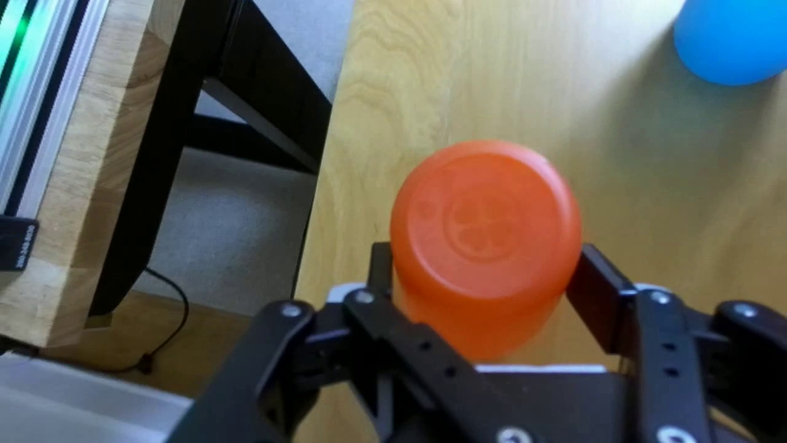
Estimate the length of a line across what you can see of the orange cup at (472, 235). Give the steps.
Real size ≈ 5.7 cm
Edge pixels: (402, 186), (560, 296)
Apparent size = √((560 - 402)² + (296 - 186)²) = 193 px
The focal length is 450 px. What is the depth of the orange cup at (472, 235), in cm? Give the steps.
Distance = focal length · real size / apparent size = 450 · 5.7 / 193 = 13.3 cm
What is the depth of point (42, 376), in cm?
107.0
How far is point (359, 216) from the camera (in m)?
0.258
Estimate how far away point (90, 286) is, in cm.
33.7
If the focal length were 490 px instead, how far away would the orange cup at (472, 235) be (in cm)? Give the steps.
Distance = focal length · real size / apparent size = 490 · 5.7 / 193 = 14.5 cm
